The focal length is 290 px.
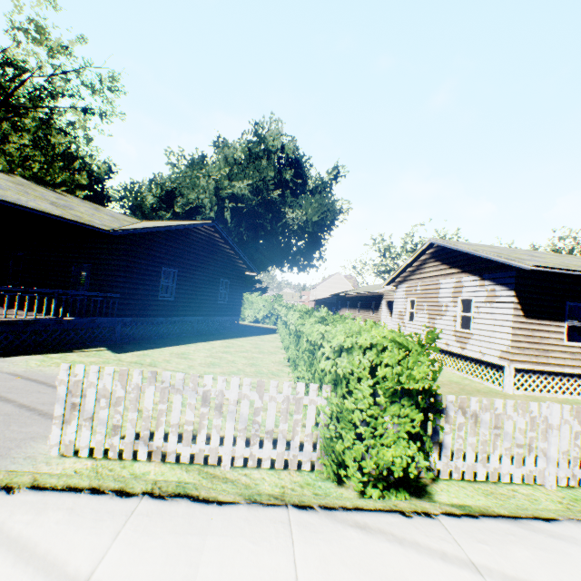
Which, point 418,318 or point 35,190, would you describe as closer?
point 35,190

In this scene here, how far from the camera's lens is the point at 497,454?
14.6 ft

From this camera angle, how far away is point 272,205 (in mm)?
38594

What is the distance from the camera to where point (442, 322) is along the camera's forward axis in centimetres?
1484

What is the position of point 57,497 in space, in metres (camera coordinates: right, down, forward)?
(-2.53, 2.24, 3.15)

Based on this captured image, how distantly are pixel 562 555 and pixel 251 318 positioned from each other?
2717cm

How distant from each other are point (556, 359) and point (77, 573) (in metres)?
14.3

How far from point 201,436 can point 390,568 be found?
2.66 meters

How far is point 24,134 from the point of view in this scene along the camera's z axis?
991 inches

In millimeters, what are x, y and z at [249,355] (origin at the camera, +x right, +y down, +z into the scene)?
(-1801, 2830, 12664)

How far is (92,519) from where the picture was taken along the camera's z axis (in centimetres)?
289

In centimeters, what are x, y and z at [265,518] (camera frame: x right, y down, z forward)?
(-27, 248, 315)

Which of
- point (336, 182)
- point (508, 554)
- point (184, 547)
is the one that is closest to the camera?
point (184, 547)

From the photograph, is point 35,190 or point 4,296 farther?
point 4,296

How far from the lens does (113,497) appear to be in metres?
3.22

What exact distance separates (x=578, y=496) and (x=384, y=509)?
11.1ft

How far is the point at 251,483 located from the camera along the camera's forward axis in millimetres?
3887

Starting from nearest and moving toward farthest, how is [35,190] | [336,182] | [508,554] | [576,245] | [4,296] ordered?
1. [508,554]
2. [35,190]
3. [4,296]
4. [336,182]
5. [576,245]

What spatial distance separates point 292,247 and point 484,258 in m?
35.9

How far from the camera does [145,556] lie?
256 cm

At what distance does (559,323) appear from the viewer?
1080 cm

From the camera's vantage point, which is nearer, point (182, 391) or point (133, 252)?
point (182, 391)

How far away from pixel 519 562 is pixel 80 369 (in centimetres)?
558
